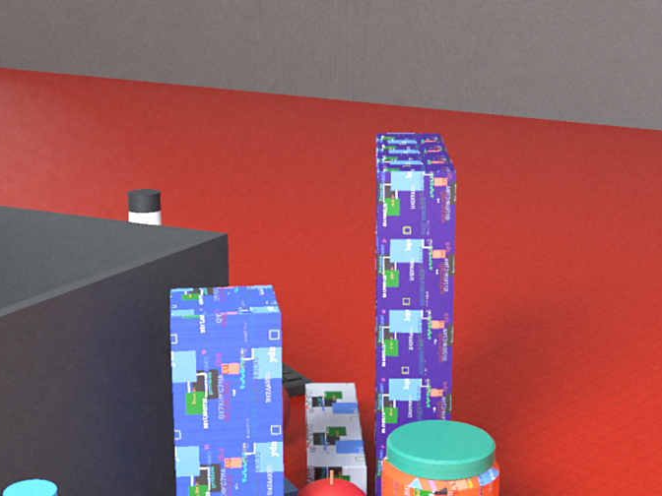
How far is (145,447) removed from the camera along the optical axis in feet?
2.837

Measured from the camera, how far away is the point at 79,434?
79.4 cm

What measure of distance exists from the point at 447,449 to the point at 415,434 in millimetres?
33

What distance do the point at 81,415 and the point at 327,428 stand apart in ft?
0.890

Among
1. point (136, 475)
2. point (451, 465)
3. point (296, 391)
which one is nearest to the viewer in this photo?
point (451, 465)

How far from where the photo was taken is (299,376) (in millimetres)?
1196

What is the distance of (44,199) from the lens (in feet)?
7.238

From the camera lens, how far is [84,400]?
79.4 cm

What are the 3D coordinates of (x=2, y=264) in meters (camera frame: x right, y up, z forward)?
(-0.300, -0.015, 1.046)

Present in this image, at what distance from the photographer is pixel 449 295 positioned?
2.841 feet

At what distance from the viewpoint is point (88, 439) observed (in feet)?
2.634

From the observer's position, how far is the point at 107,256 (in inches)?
38.74

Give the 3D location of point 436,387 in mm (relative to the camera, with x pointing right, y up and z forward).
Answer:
(81, -106, 884)

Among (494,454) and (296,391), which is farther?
(296,391)

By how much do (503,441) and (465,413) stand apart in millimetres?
73

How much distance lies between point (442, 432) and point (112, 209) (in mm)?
1386

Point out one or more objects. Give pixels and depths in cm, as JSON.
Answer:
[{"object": "jar", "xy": [439, 461], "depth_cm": 78.1}, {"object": "box", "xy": [413, 283], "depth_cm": 86.5}]

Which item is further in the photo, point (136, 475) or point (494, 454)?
point (136, 475)
